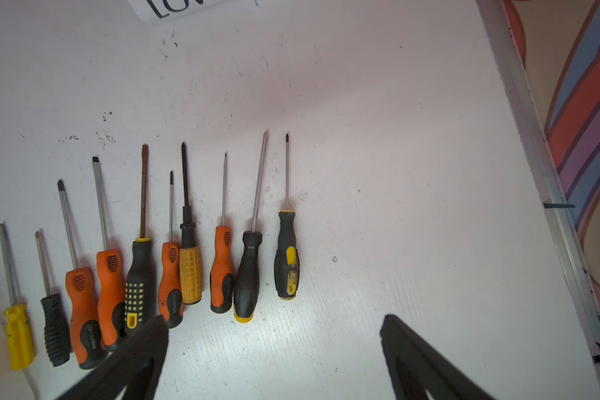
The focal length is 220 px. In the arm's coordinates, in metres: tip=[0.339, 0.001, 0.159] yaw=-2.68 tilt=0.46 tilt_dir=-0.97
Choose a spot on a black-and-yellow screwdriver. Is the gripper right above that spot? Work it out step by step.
Black-and-yellow screwdriver: at (286, 255)
Where the gripper would land: (290, 254)
Offset right in the picture: about -0.004 m
Offset up in the picture: about -0.001 m
Picture right, in the arm's axes = (cos(yaw), sin(yaw)) = (cos(-2.68), sin(-2.68)) = (-0.895, -0.445)
Picture up, in the arm's axes = (-sin(yaw), cos(yaw)) = (0.445, -0.895)
Move = offset right * picture right + offset up * picture up = -0.004 * (-0.895, -0.445) + (-0.001) * (0.445, -0.895) = (0.003, 0.003) m
New position = tip + move = (0.339, 0.001) + (0.003, 0.003) = (0.342, 0.004) m
Distance to move = sqrt(0.003^2 + 0.003^2) = 0.004 m
Lined up (within 0.02 m)? 0.004 < 0.02, so yes
